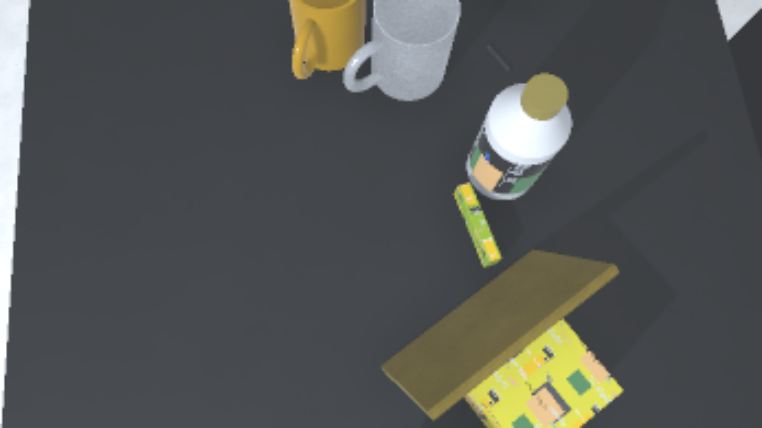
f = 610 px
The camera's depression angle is 72°.
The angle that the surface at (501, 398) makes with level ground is 1°.
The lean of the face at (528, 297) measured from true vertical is 25°.
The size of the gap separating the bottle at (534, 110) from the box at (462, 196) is 0.8 centimetres.
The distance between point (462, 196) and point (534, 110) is 12.0 centimetres.
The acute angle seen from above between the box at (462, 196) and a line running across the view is 70°.
